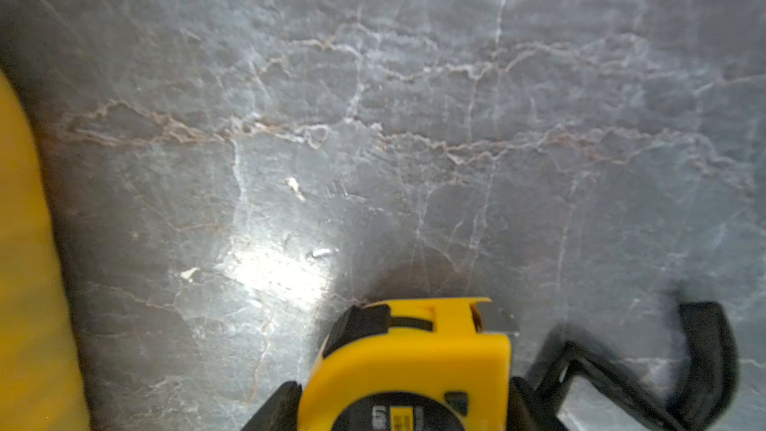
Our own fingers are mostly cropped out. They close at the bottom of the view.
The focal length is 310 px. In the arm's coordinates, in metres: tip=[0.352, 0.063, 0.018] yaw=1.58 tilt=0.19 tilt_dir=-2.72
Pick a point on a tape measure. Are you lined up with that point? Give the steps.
Tape measure: at (402, 409)
Where the gripper would land: (403, 407)
Gap right in the image ≈ 0.001 m
Gap up in the image ≈ 0.016 m
Image right, in the arm's axes = (cos(yaw), sin(yaw)) = (cos(1.58), sin(1.58)) = (-0.009, 1.000)
Image up, in the arm's axes = (-sin(yaw), cos(yaw)) = (-1.000, -0.009)
Move = gap right · image right + gap up · image up = 0.001 · (-0.009, 1.000) + 0.016 · (-1.000, -0.009) = (-0.016, 0.001) m
Goal = tip + move = (0.352, 0.063) + (-0.016, 0.001) = (0.336, 0.064) m
Length of the move = √((-0.016)² + 0.001²) = 0.016 m
Lined up (within 0.02 m)? 0.016 < 0.02, so yes
